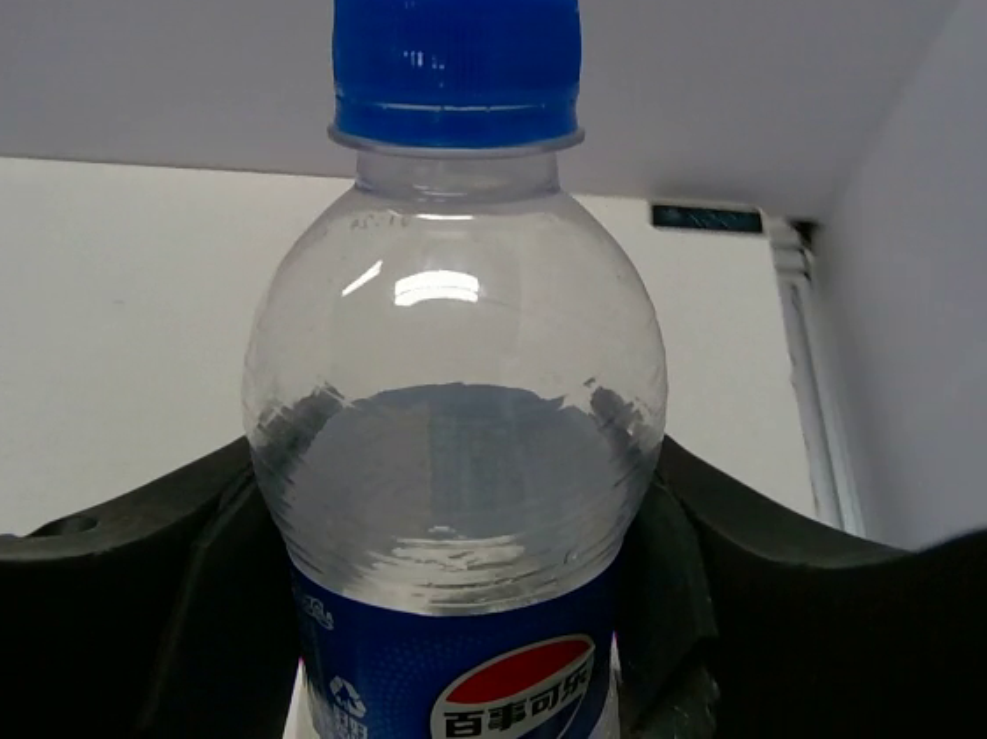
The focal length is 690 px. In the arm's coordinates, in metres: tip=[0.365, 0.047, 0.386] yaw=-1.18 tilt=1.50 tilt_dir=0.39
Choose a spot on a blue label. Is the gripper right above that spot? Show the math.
Blue label: at (392, 673)
Going straight down, the gripper lands at: (466, 404)
Offset right in the picture ≈ -0.007 m
Offset up in the picture ≈ -0.058 m
Picture right, in the arm's axes = (cos(yaw), sin(yaw)) = (cos(-1.18), sin(-1.18)) = (0.381, -0.925)
Picture up, in the arm's axes = (-sin(yaw), cos(yaw)) = (0.925, 0.381)
Move = offset right × picture right + offset up × picture up = -0.007 × (0.381, -0.925) + (-0.058) × (0.925, 0.381) = (-0.056, -0.016) m
Goal = tip + move = (0.365, 0.047) + (-0.056, -0.016) = (0.309, 0.031) m
Length of the move = √((-0.056)² + (-0.016)²) = 0.058 m
Lined up (within 0.02 m)? 0.058 ≥ 0.02, so no
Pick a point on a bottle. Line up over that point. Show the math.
Bottle: at (457, 380)
Going straight down, the gripper lands at: (466, 404)
Offset right in the picture ≈ 0.001 m
Offset up in the picture ≈ -0.031 m (measured in the arm's xy plane; from this camera angle, the point appears above the landing spot)
Picture right, in the arm's axes = (cos(yaw), sin(yaw)) = (cos(-1.18), sin(-1.18)) = (0.381, -0.925)
Picture up, in the arm's axes = (-sin(yaw), cos(yaw)) = (0.925, 0.381)
Move = offset right × picture right + offset up × picture up = 0.001 × (0.381, -0.925) + (-0.031) × (0.925, 0.381) = (-0.028, -0.013) m
Goal = tip + move = (0.365, 0.047) + (-0.028, -0.013) = (0.337, 0.034) m
Length of the move = √((-0.028)² + (-0.013)²) = 0.031 m
Lined up before the move (within 0.02 m)? 0.031 ≥ 0.02, so no
